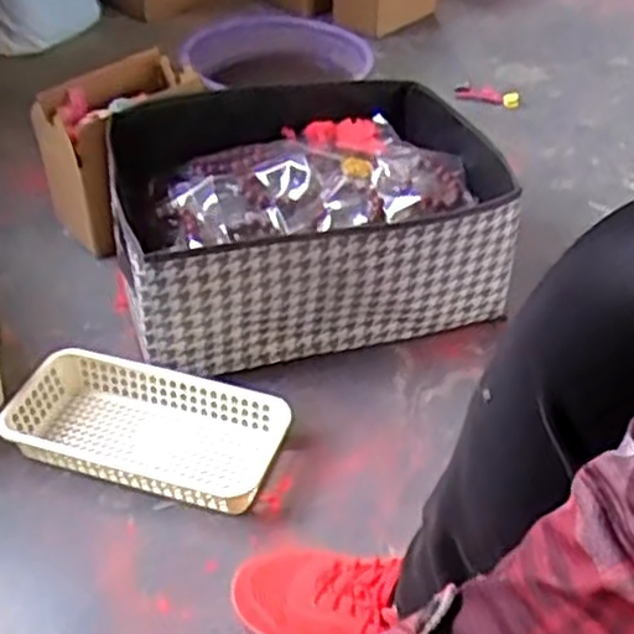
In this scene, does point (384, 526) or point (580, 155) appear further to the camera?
point (580, 155)

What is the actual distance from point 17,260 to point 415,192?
0.52m

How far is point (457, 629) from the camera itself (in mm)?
358

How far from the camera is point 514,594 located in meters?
0.34

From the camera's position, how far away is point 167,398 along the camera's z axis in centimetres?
91.4

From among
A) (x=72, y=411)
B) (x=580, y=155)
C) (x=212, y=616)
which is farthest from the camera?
(x=580, y=155)

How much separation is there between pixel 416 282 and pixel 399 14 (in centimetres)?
95.8

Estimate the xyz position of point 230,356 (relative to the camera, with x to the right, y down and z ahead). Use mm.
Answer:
(-92, 42, 931)

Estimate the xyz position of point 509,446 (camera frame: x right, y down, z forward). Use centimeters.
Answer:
(10.4, 7.0, 46.0)

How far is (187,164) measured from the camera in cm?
105.9

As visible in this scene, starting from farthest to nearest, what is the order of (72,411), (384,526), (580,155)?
(580,155)
(72,411)
(384,526)

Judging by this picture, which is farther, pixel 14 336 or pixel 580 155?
pixel 580 155

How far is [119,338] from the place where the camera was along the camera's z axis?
3.368 ft

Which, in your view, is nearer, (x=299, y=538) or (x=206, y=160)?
(x=299, y=538)

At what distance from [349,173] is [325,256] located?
0.20 m

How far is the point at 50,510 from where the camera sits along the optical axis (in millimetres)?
831

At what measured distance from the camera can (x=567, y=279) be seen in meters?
0.39

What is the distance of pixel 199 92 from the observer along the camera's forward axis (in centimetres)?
110.6

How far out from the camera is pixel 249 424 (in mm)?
890

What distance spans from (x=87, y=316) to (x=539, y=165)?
73.4cm

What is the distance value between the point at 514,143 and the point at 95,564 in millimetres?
938

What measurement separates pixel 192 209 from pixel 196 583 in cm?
41.1

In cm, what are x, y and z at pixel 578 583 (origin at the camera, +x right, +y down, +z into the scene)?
(9.9, 10.1, 32.0)
